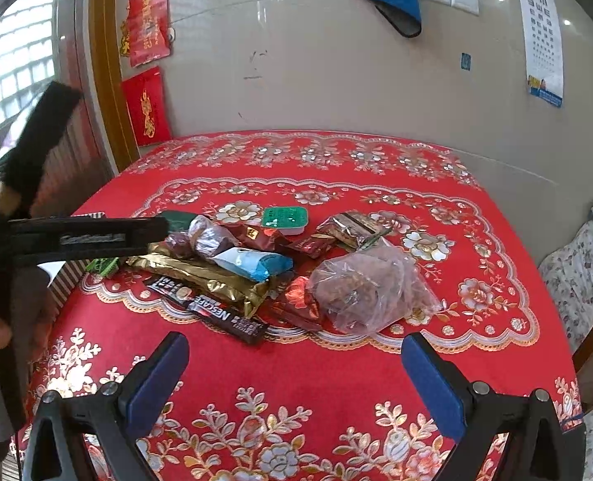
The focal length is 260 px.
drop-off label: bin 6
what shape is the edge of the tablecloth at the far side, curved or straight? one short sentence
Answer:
The far edge of the tablecloth is curved.
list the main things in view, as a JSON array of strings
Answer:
["red floral tablecloth", "pile of wrapped snacks", "clear plastic bag", "small green container", "blue wrapper", "gold wrapper", "red hanging packets with gold writing", "wall calendar", "gripper jaws with blue pads"]
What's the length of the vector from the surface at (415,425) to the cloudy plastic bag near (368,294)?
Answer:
Around 11.0 centimetres
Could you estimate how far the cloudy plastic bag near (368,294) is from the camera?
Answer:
Around 18.6 centimetres
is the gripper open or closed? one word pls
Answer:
Open
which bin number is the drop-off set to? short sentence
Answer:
The drop-off is set to bin 6.
